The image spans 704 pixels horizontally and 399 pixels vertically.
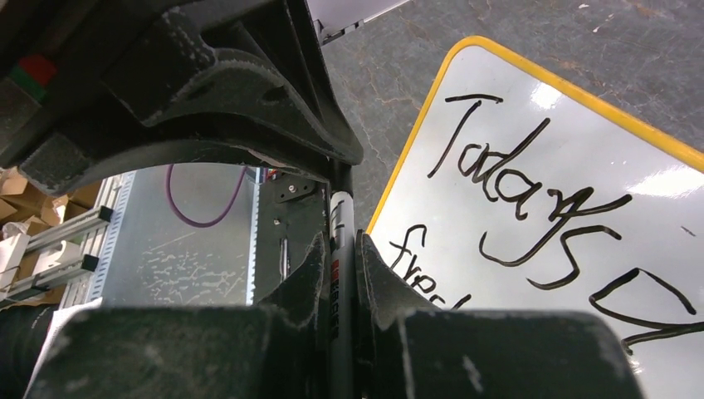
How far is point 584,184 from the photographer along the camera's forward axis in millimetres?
187

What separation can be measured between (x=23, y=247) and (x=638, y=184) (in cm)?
107.7

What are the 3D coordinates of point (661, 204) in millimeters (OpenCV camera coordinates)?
(141, 2, 161)

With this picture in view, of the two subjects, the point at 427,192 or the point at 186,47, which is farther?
the point at 427,192

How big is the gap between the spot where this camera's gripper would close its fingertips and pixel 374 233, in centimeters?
20.3

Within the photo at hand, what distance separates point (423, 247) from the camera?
0.964 ft

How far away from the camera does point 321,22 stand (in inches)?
28.21

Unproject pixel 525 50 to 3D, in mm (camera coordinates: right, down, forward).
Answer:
(228, -195, 462)

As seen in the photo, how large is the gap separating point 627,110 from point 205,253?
1.901ft

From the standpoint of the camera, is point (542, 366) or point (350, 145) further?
point (350, 145)

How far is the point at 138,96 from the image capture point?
0.070 m

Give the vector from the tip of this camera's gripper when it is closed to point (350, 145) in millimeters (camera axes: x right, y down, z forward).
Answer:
(2, -42, 14)

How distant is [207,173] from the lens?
0.658m

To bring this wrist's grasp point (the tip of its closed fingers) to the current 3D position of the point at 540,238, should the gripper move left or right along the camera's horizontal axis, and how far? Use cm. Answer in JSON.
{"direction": "right", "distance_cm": 11.3}

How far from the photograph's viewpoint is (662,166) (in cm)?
15.9

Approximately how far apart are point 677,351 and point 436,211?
155 mm

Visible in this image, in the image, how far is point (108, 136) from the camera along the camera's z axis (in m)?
0.081

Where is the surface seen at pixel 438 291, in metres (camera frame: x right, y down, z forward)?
(0.070, 0.071, 0.283)

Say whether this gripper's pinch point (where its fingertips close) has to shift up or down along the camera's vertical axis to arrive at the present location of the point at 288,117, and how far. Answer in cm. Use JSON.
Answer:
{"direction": "up", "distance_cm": 4.5}

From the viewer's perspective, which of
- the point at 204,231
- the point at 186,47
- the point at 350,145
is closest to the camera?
the point at 186,47

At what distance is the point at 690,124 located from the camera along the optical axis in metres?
0.339

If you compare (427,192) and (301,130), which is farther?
(427,192)

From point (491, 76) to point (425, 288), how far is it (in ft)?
0.551

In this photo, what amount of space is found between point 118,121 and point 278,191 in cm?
46.2

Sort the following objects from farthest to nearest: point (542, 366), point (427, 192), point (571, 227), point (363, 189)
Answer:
point (363, 189) > point (427, 192) > point (571, 227) > point (542, 366)

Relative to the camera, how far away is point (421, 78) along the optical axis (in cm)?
52.4

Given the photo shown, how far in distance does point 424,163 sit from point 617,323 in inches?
6.26
